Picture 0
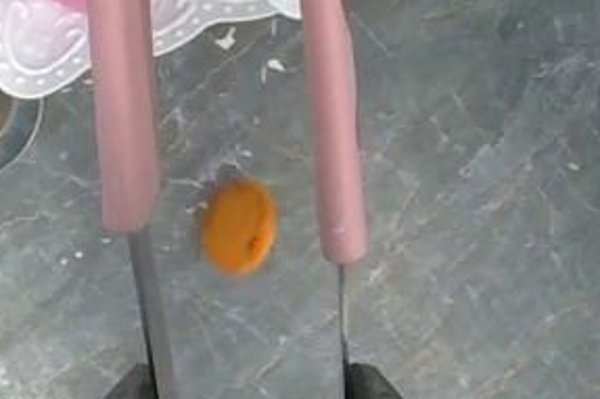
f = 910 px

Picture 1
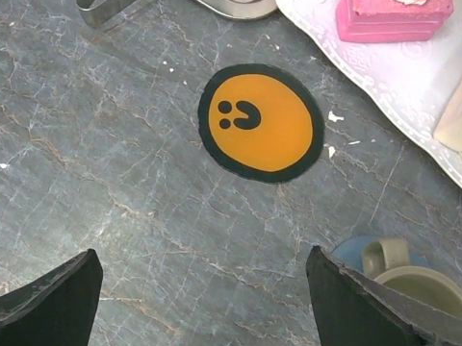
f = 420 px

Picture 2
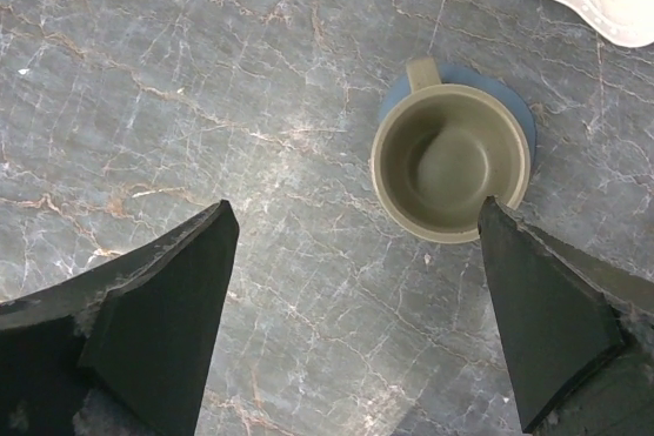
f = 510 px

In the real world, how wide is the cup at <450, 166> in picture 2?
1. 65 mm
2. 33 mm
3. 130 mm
1
